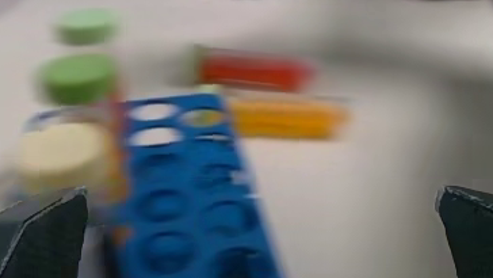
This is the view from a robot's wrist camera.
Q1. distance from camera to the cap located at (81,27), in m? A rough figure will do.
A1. 0.29 m

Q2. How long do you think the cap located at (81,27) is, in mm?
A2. 33 mm

